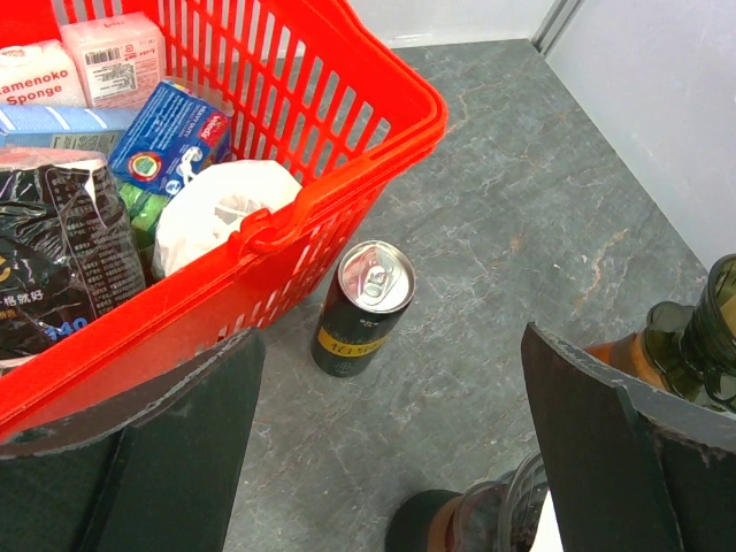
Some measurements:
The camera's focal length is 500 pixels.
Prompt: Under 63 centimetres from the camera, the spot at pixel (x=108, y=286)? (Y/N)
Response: Y

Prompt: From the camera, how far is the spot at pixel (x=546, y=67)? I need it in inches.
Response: Approximately 30.5 inches.

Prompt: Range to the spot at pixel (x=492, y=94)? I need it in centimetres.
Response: Somewhere near 70.3 centimetres.

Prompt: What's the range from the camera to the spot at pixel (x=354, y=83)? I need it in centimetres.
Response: Depth: 32.1 centimetres.

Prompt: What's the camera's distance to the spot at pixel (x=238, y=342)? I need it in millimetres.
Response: 130 millimetres from the camera.

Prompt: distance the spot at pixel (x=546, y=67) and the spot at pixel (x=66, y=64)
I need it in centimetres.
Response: It comes to 66.5 centimetres.

